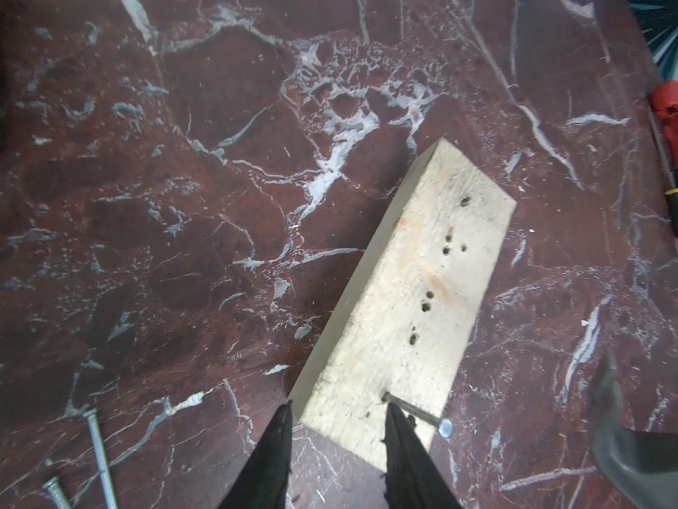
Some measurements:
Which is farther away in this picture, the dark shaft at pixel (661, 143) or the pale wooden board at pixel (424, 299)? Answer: dark shaft
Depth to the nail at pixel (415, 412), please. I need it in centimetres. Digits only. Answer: 16.6
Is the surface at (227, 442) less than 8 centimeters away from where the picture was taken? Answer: Nope
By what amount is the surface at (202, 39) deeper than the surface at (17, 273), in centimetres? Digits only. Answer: 5.3
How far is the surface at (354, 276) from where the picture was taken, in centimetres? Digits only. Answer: 20.5
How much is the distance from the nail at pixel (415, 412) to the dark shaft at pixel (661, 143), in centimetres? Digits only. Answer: 50.0
